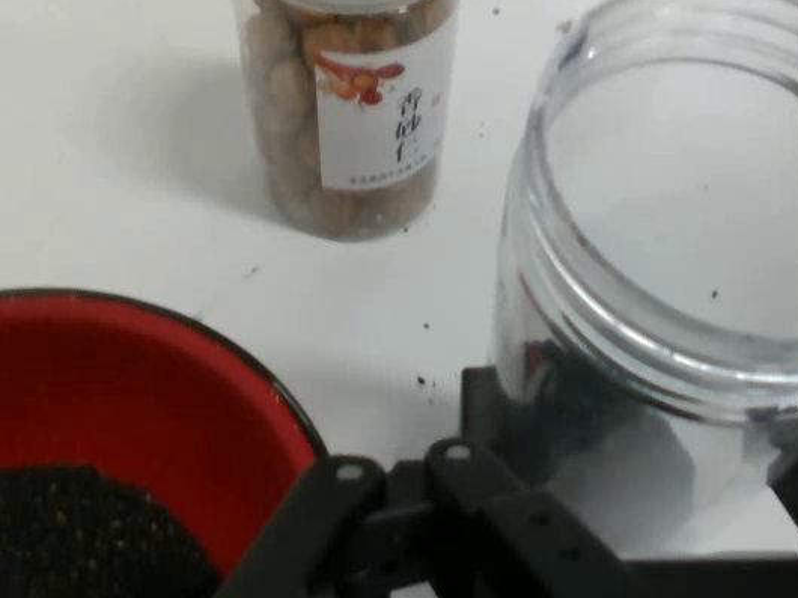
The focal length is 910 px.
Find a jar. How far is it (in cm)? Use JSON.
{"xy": [347, 29], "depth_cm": 23.3}
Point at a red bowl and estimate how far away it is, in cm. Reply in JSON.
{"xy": [118, 384], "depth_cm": 24.2}
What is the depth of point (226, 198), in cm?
32.1
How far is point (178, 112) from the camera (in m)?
0.337
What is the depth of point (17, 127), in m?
0.326
